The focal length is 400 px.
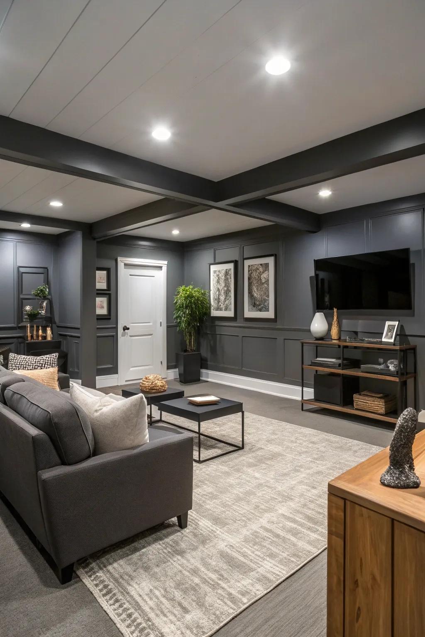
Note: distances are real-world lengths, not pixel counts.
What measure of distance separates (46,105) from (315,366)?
3804 mm

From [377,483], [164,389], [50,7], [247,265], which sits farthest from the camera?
[247,265]

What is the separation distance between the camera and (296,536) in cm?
226

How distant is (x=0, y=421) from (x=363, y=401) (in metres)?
3.64

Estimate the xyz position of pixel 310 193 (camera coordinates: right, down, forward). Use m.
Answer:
(1.05, -1.35, 4.33)

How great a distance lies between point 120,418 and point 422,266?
12.2 ft

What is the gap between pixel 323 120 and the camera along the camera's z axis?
2684mm

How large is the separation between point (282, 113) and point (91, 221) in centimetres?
390

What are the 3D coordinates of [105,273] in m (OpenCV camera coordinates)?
(-1.73, -0.73, 6.47)

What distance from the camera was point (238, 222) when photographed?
18.9 ft

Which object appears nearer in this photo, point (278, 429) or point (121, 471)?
point (121, 471)

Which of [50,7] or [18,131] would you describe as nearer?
[50,7]

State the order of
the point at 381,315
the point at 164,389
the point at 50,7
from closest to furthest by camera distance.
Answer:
the point at 50,7 < the point at 164,389 < the point at 381,315

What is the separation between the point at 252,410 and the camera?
5.05 metres

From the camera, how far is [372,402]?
440cm

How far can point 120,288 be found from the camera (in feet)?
21.8

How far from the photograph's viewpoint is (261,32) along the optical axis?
1810 millimetres

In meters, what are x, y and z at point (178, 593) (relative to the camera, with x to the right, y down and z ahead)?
(-0.15, 1.23, 1.80)

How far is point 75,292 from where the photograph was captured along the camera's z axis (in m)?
6.14

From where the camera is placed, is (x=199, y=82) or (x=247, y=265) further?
(x=247, y=265)

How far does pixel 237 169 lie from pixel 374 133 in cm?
125

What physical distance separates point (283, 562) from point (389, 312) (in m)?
3.39

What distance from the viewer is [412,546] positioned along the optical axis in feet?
3.41
